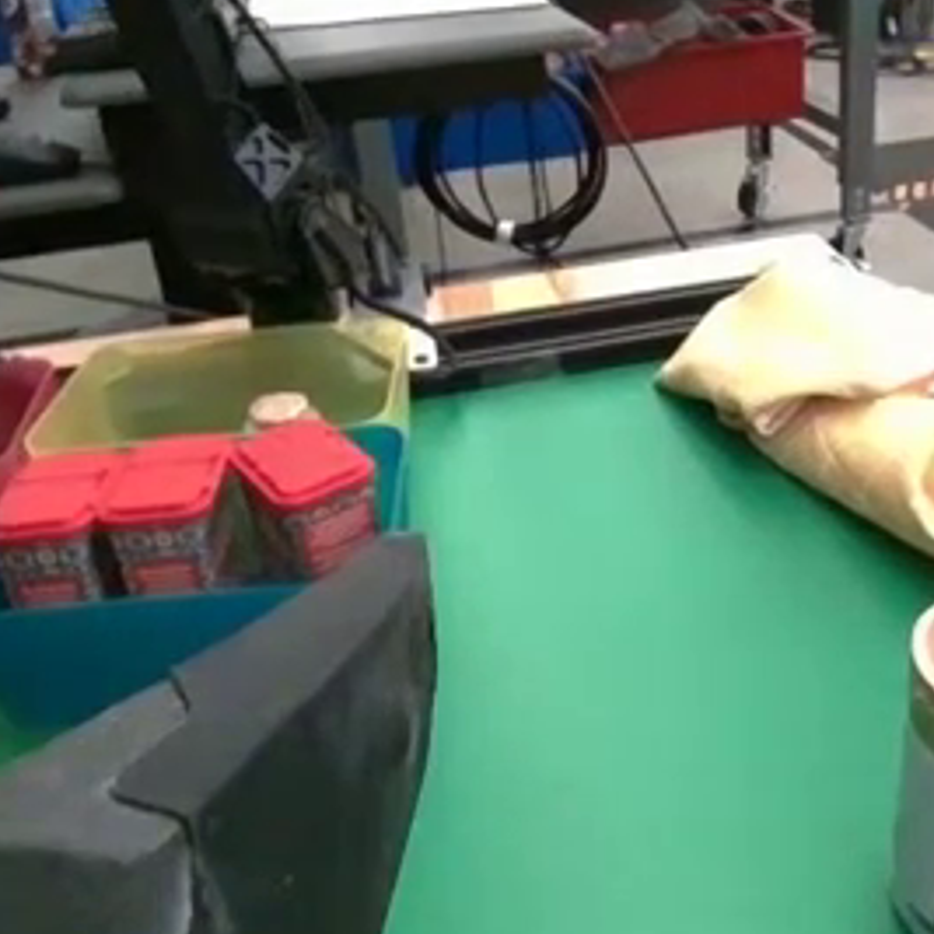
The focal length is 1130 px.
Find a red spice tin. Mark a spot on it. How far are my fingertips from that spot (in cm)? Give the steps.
Where the fingertips would meet: at (729, 583), depth ≈ 10.9 cm
Red spice tin: at (306, 470), depth ≈ 50.0 cm
Ahead = object depth − fingertip depth = 50.0 − 10.9 = 39.1 cm
Right of the fingertips ≈ -14.9 cm
Down from the fingertips ≈ 1.7 cm
Straight-line distance = √(ahead² + right² + down²) = √(39.1² + (-14.9)² + 1.7²) = 41.9 cm
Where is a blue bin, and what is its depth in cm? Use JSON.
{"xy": [71, 659], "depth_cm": 46.6}
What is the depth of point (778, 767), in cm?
44.2
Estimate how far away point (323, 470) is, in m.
0.50
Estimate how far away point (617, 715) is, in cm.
47.4
